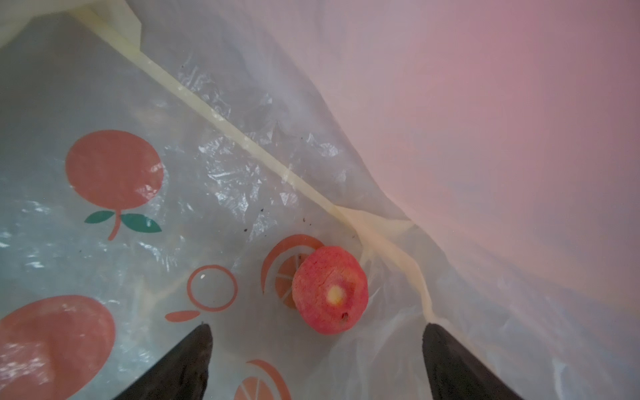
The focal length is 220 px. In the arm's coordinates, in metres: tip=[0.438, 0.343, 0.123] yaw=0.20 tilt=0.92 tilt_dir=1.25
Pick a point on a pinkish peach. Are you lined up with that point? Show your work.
Pinkish peach: at (329, 289)
Going straight down, the gripper lands at: (247, 307)
Offset right in the picture ~ 0.047 m
Offset up in the picture ~ 0.014 m
Picture right, in the arm's axes = (cos(yaw), sin(yaw)) = (cos(0.20), sin(0.20)) = (0.980, 0.199)
Picture up, in the arm's axes = (-sin(yaw), cos(yaw)) = (-0.199, 0.980)
Move = offset right * picture right + offset up * picture up = 0.047 * (0.980, 0.199) + 0.014 * (-0.199, 0.980) = (0.043, 0.023) m
Goal = tip + move = (0.438, 0.343) + (0.043, 0.023) = (0.481, 0.366) m
Distance to move = sqrt(0.043**2 + 0.023**2) = 0.049 m
Lined up (within 0.02 m)? 0.049 >= 0.02, so no
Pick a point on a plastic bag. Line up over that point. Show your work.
Plastic bag: at (242, 155)
Going straight down, the gripper lands at: (247, 307)
Offset right in the picture ~ -0.017 m
Offset up in the picture ~ 0.117 m
Picture right, in the arm's axes = (cos(yaw), sin(yaw)) = (cos(0.20), sin(0.20)) = (0.980, 0.199)
Picture up, in the arm's axes = (-sin(yaw), cos(yaw)) = (-0.199, 0.980)
Move = offset right * picture right + offset up * picture up = -0.017 * (0.980, 0.199) + 0.117 * (-0.199, 0.980) = (-0.040, 0.111) m
Goal = tip + move = (0.438, 0.343) + (-0.040, 0.111) = (0.398, 0.454) m
Distance to move = sqrt((-0.040)**2 + 0.111**2) = 0.118 m
Lined up already (within 0.02 m)? 0.118 >= 0.02, so no
